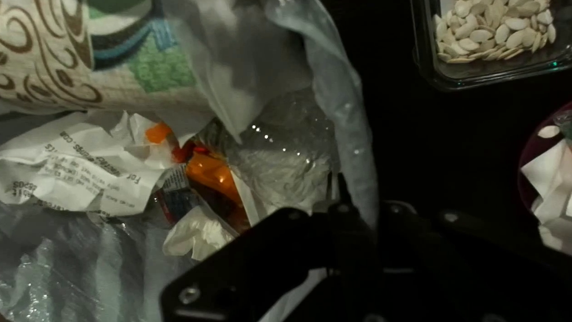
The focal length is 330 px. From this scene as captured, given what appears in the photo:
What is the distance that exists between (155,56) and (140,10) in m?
0.016

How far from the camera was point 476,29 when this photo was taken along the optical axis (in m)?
0.326

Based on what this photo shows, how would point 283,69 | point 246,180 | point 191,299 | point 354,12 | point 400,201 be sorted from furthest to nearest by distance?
point 400,201, point 354,12, point 246,180, point 283,69, point 191,299

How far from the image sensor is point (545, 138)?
1.212 ft

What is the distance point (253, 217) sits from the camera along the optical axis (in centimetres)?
20.5

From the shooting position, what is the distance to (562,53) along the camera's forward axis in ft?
0.957

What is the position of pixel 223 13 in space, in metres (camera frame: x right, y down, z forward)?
(-0.021, -0.048, 0.110)

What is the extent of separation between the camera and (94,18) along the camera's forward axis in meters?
0.123

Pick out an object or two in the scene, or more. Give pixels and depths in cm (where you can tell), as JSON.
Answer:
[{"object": "orange wrapper", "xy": [213, 173], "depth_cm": 21.2}, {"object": "crumpled printed paper", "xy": [77, 165]}]

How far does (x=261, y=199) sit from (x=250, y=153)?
0.101 ft

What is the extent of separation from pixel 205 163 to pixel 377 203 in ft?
0.395

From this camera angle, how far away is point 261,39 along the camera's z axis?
121 millimetres

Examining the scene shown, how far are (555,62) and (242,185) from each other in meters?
0.295

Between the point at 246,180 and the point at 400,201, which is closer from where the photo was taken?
the point at 246,180

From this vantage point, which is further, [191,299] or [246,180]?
[246,180]

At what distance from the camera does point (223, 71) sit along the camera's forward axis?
11.9 centimetres

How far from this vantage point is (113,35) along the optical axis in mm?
125

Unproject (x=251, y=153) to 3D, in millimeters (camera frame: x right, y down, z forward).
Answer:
(-20, -4, 194)
